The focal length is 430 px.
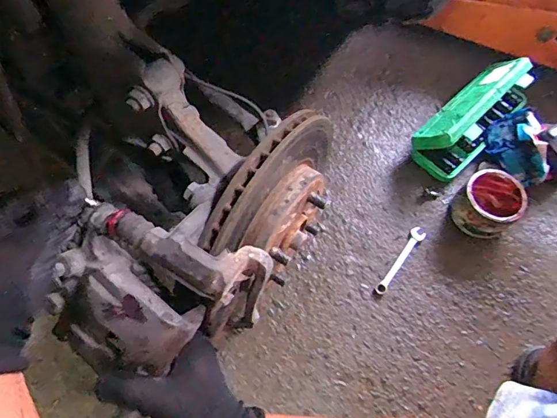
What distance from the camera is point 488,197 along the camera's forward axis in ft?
2.636

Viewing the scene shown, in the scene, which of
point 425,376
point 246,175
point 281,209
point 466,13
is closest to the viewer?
point 246,175

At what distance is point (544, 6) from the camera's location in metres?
0.846

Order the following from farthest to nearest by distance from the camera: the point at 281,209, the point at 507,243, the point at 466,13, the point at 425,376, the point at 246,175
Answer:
the point at 466,13 → the point at 507,243 → the point at 425,376 → the point at 281,209 → the point at 246,175

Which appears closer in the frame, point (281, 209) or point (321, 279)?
point (281, 209)

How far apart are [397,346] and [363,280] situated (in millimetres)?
121

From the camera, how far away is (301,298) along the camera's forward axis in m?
0.733

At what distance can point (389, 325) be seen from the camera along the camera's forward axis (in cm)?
72.0

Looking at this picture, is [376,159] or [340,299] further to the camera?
[376,159]

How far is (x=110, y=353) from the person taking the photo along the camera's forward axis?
1.155 feet

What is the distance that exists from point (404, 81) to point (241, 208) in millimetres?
712

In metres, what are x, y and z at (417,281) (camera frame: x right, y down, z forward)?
(0.243, 0.126, 0.752)

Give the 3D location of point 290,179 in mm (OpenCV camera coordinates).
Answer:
(11, -28, 402)

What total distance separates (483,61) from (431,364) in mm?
644

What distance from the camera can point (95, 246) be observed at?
1.153 ft

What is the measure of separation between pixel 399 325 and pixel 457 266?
0.154m

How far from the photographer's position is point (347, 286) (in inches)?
29.33

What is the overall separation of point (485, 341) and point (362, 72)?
584 mm

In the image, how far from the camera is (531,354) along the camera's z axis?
70.0 centimetres

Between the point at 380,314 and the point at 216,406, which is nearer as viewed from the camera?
the point at 216,406

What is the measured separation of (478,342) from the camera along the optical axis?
712 mm

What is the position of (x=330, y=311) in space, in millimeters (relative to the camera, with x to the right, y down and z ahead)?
(88, 174, 726)

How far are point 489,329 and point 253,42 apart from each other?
0.625 m
